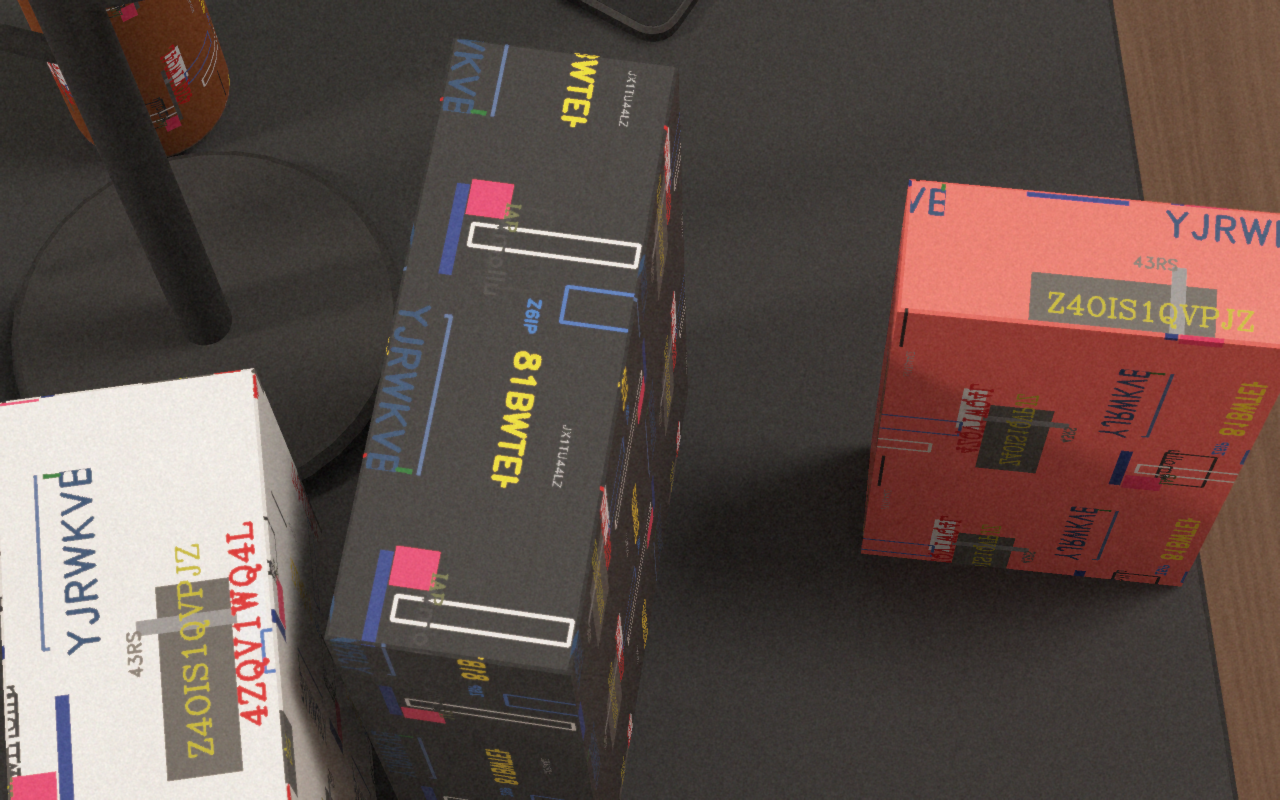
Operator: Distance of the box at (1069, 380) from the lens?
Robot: 65.8 centimetres
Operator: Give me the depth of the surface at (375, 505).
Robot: 58.9 centimetres
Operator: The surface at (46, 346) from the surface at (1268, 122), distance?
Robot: 113.9 centimetres
